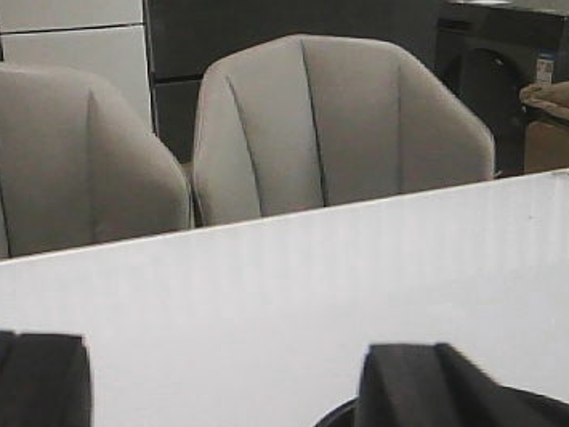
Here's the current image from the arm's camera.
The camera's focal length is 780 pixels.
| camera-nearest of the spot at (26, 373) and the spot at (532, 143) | The spot at (26, 373). |
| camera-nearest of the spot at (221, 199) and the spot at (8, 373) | The spot at (8, 373). |
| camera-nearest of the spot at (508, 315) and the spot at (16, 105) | The spot at (508, 315). |
